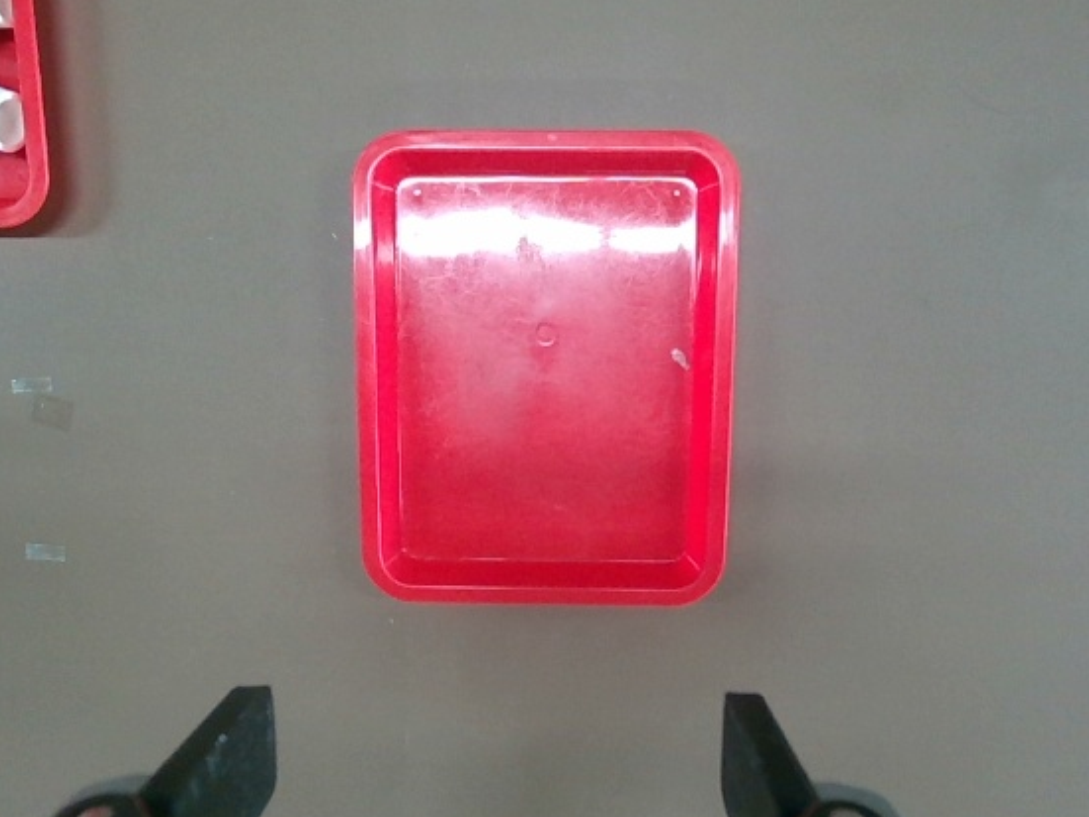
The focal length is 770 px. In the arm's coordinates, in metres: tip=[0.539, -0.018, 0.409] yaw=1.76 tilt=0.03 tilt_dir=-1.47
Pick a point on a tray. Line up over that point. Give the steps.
Tray: at (544, 277)
Where the gripper would land: (554, 447)
Gap right in the picture ≈ -0.006 m
Gap up in the picture ≈ 0.125 m
Picture right, in the arm's axes = (cos(yaw), sin(yaw)) = (cos(1.76), sin(1.76)) = (-0.188, 0.982)
Picture up, in the arm's axes = (-sin(yaw), cos(yaw)) = (-0.982, -0.188)
Move = gap right × picture right + gap up × picture up = -0.006 × (-0.188, 0.982) + 0.125 × (-0.982, -0.188) = (-0.122, -0.029) m
New position = tip + move = (0.539, -0.018) + (-0.122, -0.029) = (0.417, -0.047) m
Distance to move = √((-0.122)² + (-0.029)²) = 0.125 m
Already lined up (within 0.02 m)? 0.125 ≥ 0.02, so no
